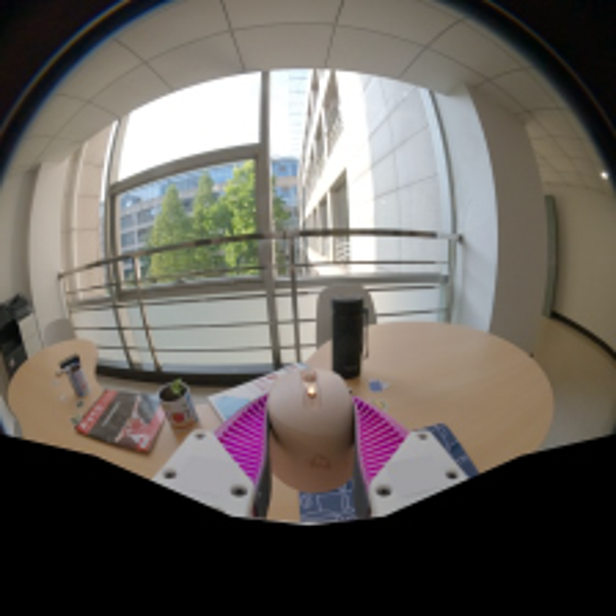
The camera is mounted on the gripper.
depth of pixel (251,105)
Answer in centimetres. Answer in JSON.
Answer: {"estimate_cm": 136.9}
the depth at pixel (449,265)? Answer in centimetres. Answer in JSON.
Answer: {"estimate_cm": 176.6}
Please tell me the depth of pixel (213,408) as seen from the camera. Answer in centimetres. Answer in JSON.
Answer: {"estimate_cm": 49.2}
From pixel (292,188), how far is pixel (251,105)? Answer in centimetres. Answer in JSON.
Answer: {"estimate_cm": 85.8}
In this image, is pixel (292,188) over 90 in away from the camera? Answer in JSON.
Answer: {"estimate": false}
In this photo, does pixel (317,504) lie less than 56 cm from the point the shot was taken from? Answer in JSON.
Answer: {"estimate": true}
